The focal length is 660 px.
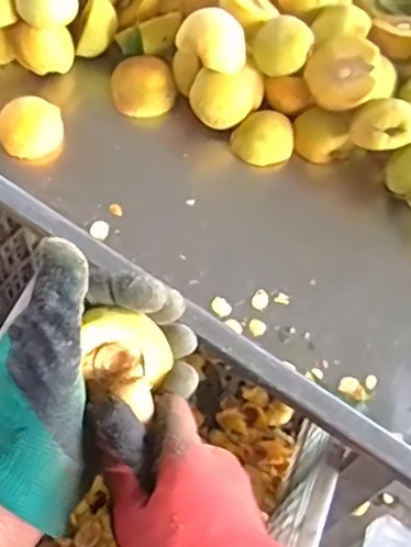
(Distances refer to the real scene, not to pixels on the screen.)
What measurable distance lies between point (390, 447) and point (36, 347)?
0.257 m

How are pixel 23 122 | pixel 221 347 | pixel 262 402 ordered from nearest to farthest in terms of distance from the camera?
pixel 221 347, pixel 23 122, pixel 262 402

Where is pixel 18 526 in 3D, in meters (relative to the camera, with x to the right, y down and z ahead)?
(-0.095, 0.129, 0.322)

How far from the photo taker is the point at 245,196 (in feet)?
2.076

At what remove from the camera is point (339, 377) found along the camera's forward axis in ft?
1.739

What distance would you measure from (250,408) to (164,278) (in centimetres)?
39.7

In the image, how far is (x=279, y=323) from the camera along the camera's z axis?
0.556m

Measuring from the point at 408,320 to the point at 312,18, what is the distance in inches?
12.77

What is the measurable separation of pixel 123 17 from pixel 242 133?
19.3 cm

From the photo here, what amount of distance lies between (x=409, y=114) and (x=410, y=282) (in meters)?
0.149

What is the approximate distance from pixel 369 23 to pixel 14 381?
517 mm

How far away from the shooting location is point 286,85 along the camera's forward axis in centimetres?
65.5

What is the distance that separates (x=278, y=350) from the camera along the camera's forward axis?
1.782 ft

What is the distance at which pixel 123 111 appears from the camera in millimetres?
665

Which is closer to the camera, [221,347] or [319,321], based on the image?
[221,347]

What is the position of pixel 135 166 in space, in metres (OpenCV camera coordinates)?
(-0.067, -0.102, 0.636)

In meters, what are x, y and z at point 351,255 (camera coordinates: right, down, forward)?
(0.131, -0.016, 0.605)

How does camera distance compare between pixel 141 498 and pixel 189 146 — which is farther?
pixel 189 146

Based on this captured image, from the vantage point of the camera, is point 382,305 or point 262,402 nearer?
point 382,305

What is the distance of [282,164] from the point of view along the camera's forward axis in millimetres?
660

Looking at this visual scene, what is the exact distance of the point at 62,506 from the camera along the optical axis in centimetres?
33.4

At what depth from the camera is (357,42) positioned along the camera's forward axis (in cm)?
63.2

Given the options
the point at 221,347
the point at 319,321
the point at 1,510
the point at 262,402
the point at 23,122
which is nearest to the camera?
the point at 1,510
